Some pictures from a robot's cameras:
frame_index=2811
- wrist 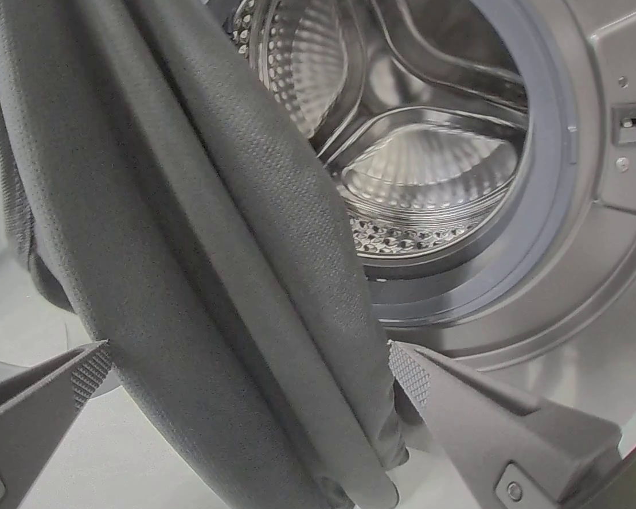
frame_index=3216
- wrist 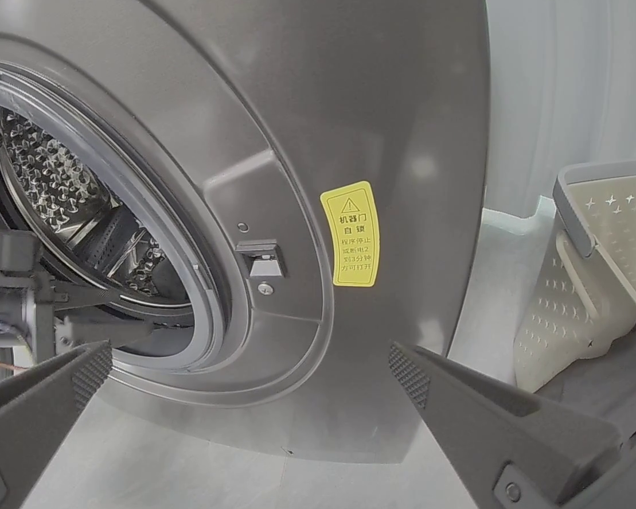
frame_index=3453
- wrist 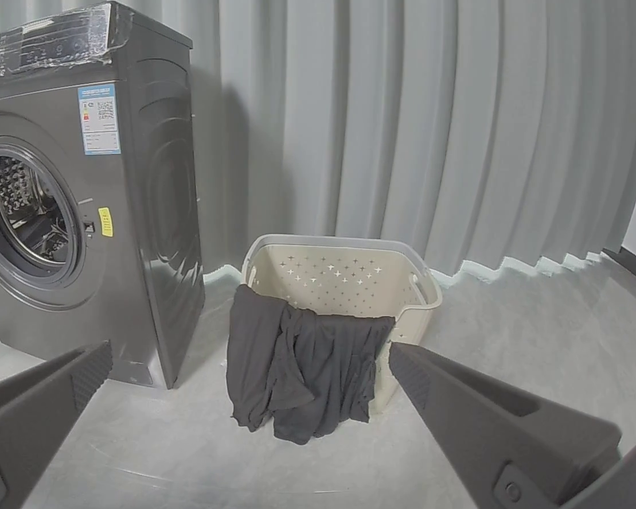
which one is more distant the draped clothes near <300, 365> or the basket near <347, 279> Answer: the basket
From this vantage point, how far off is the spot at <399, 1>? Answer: 739 mm
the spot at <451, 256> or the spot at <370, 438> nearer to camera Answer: the spot at <370, 438>
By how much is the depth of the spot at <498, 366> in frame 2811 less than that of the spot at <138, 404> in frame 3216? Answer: 175 mm
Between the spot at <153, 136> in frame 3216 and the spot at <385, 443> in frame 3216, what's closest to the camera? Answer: the spot at <153, 136> in frame 3216
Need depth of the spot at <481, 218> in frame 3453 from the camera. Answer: 1203 mm
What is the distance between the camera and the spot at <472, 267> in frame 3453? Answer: 1312 mm
